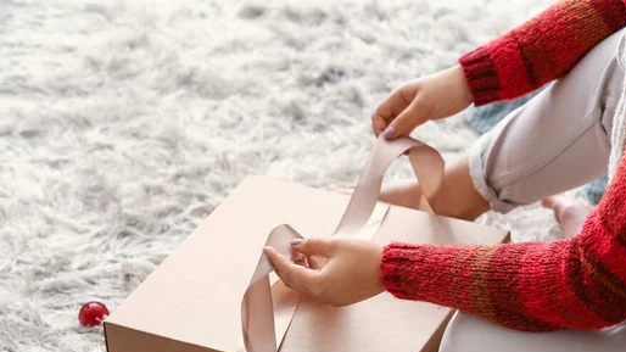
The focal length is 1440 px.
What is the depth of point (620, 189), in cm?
156.8
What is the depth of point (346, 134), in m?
2.508
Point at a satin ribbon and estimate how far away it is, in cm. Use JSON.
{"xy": [274, 324], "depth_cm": 180.0}
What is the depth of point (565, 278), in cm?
162.9
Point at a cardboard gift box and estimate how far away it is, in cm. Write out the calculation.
Position in the image: (317, 345)
Endpoints: (109, 319), (445, 327)
Apparent size = √((445 - 109)² + (327 - 319)²) = 336 px
Actual size ≈ 43.1 cm
Depth = focal length × actual size / apparent size = 1440 × 43.1 / 336 = 184.7 cm
